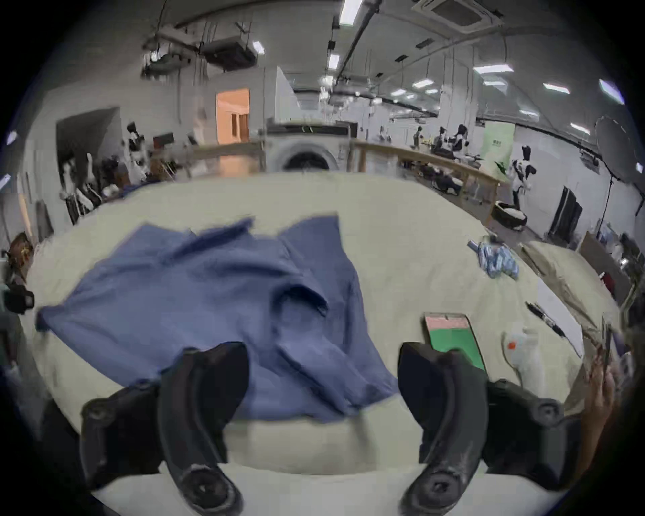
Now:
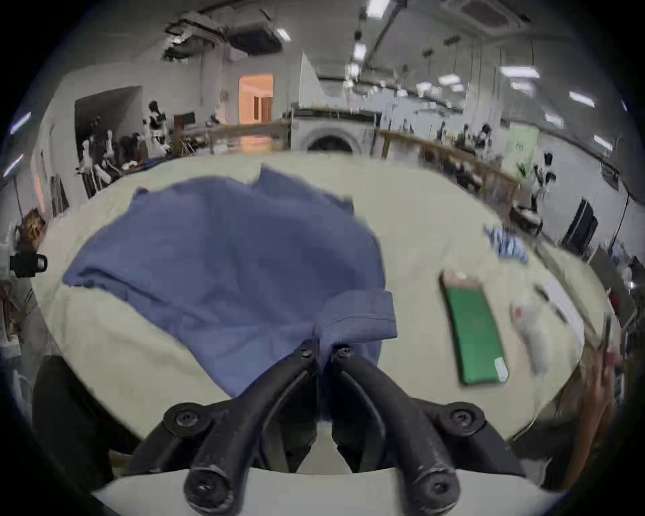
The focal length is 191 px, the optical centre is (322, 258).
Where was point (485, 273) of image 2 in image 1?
[474, 299]
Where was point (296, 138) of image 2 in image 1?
[272, 157]
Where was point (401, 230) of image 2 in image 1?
[381, 263]
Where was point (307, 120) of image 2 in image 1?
[282, 137]
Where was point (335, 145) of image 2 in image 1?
[311, 162]
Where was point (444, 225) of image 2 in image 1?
[428, 248]
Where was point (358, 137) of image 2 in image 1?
[334, 151]
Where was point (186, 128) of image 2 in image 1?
[165, 149]
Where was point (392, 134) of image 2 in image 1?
[368, 145]
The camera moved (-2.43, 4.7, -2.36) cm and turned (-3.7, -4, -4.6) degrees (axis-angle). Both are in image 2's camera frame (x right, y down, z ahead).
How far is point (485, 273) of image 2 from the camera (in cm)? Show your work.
In image 1: (474, 299)
Lens distortion: too large to triangulate
Estimated depth ≈ 25.6 cm
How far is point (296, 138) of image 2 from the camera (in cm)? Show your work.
In image 1: (272, 157)
Lens distortion: too large to triangulate
Estimated depth ≈ 120.9 cm
